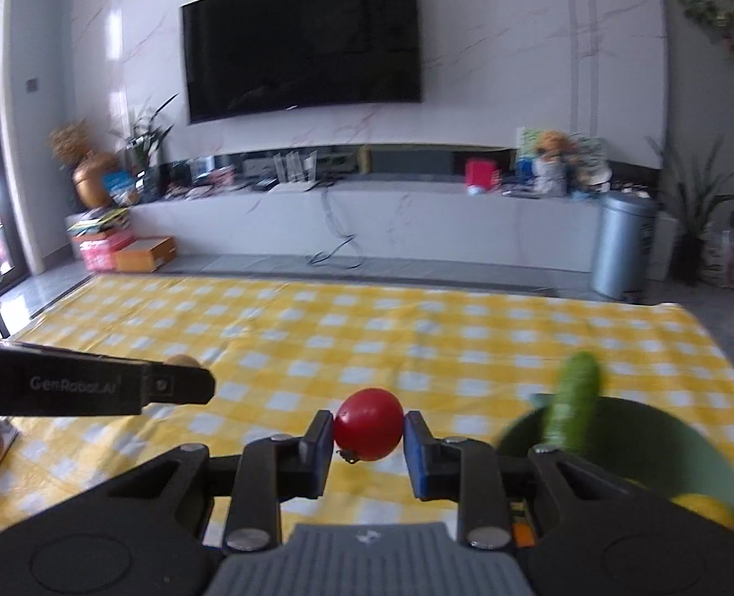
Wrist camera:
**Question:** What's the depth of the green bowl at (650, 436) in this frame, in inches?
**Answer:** Estimated at 9.6 in.

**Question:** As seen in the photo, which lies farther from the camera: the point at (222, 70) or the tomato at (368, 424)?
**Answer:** The point at (222, 70) is farther.

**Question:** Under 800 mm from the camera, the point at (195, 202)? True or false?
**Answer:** False.

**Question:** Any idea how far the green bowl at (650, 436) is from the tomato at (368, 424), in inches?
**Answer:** Best guess: 9.8 in.

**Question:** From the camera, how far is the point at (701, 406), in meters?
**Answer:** I'd estimate 0.337 m.

